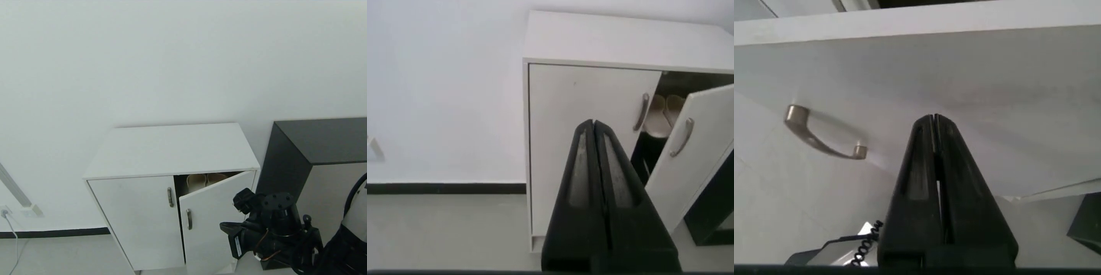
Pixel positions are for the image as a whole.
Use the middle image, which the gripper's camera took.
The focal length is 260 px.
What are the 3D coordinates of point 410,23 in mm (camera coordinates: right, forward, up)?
(-298, 580, 244)

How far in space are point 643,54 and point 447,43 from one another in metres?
0.442

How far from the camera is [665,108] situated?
585 mm

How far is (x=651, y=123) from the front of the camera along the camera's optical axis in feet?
1.785

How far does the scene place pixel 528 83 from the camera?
1.270ft

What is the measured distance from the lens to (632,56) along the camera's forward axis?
0.392 meters

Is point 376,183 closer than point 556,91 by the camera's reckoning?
No

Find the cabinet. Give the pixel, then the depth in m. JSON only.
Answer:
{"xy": [637, 43], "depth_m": 0.436}

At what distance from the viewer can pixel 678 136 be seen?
41.6cm

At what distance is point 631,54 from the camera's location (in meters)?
0.397

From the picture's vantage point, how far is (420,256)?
811 mm

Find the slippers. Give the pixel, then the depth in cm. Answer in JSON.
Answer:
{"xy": [666, 113], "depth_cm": 57.8}

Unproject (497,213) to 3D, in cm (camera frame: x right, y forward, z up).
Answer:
(-18.3, 90.9, -26.4)

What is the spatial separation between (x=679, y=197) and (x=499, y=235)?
0.570m

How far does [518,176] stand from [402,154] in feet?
1.181

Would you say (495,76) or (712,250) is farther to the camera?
(712,250)

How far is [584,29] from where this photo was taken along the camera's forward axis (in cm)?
47.3

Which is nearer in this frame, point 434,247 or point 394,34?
point 394,34

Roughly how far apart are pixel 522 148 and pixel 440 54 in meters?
0.345
